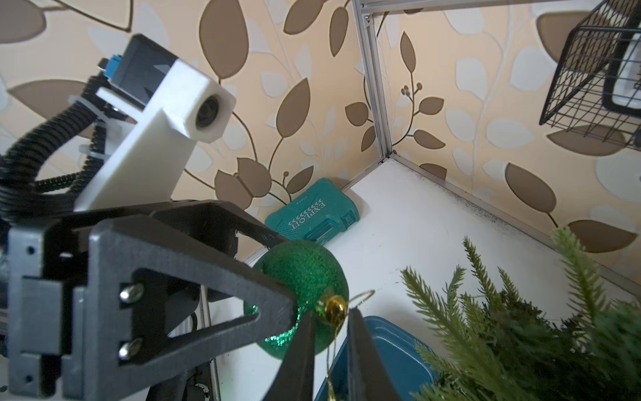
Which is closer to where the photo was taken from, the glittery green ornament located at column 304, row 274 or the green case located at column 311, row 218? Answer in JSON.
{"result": "glittery green ornament"}
